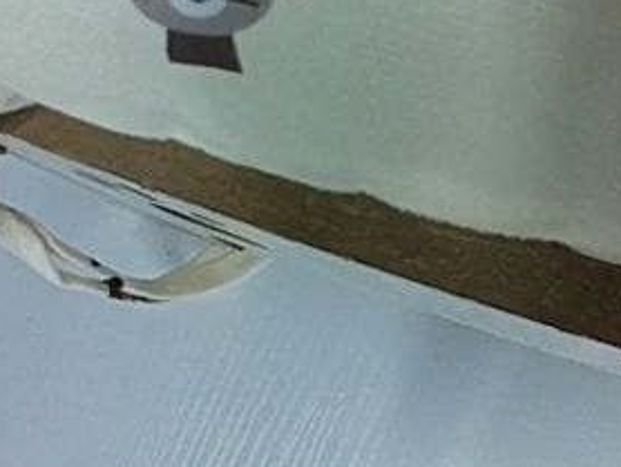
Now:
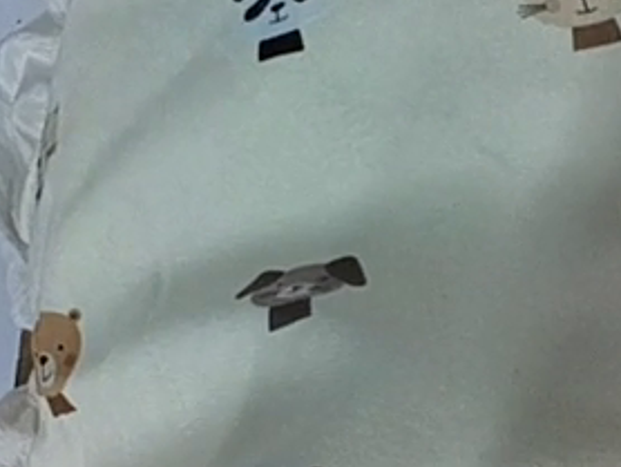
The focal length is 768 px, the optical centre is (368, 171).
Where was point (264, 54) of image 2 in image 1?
moved
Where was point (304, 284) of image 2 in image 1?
moved
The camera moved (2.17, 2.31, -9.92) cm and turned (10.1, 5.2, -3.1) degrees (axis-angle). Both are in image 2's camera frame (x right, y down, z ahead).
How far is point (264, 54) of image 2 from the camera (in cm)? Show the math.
In image 1: it moved, so can't triangulate
Depth by eye ≈ 20.0 cm
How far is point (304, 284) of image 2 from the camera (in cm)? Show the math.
In image 1: it moved, so can't triangulate
Depth by eye ≈ 17.3 cm
